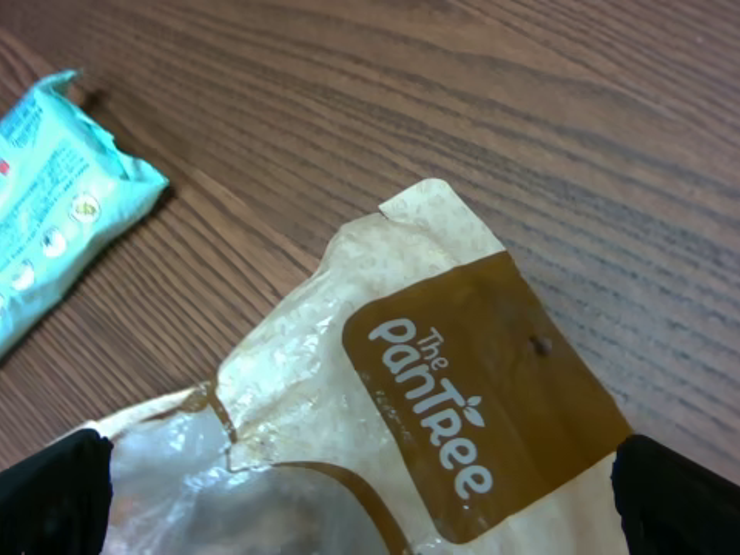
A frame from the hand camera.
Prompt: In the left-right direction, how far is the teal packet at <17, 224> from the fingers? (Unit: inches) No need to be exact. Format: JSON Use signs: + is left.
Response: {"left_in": 6}

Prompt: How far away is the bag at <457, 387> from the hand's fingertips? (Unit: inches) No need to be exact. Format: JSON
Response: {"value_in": 2}

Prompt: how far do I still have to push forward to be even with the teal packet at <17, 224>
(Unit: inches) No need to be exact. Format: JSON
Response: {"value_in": 5}

